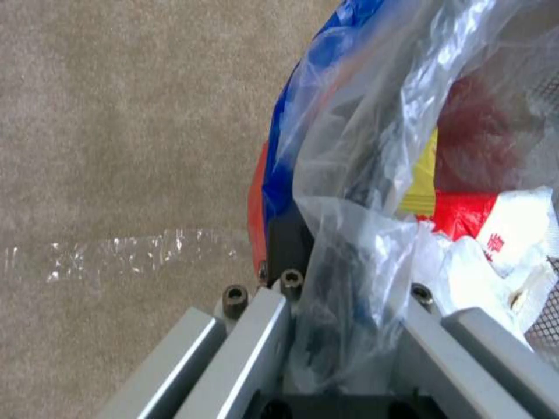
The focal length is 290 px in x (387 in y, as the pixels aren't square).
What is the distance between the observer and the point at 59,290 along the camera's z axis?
393 millimetres

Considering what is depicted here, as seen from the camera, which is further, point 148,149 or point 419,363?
point 148,149

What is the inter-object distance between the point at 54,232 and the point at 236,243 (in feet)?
0.851

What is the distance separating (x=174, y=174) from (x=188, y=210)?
5.0 centimetres

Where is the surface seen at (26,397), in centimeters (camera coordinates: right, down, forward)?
(-33.1, 18.6, 37.0)

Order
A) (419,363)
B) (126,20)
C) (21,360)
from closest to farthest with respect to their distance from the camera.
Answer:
(419,363), (21,360), (126,20)

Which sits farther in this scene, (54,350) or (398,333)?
(54,350)

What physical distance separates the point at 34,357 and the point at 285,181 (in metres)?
0.440

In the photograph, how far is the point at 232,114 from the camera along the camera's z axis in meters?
0.498

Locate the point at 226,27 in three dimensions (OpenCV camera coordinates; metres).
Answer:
(-0.095, -0.247, 0.514)

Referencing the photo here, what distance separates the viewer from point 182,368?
0.072 m

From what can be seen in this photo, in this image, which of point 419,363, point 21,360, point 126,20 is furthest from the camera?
point 126,20

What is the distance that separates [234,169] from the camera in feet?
1.601

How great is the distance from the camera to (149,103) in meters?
0.459

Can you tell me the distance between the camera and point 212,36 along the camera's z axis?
50.5cm

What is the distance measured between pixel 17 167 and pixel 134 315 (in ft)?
0.741

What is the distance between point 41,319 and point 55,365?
0.165 feet

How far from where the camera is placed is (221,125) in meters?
0.490

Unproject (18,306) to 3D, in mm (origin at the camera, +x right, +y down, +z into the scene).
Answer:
(-350, 99, 378)

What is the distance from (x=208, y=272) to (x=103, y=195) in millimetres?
178

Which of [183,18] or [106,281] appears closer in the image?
[106,281]

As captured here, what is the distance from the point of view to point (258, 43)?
53.0cm

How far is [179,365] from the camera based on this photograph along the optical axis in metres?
0.071
